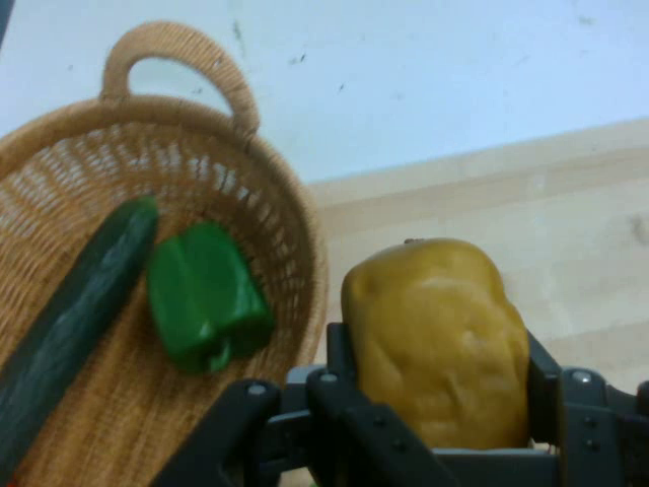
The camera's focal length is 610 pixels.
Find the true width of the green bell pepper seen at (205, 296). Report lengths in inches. About 2.4 in
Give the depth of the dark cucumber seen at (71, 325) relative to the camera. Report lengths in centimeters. About 36.5 cm
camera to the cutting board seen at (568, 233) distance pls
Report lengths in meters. About 0.419 m
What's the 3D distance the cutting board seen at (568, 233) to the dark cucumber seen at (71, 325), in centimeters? About 32.4 cm
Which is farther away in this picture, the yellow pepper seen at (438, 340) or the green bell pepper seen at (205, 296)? The green bell pepper
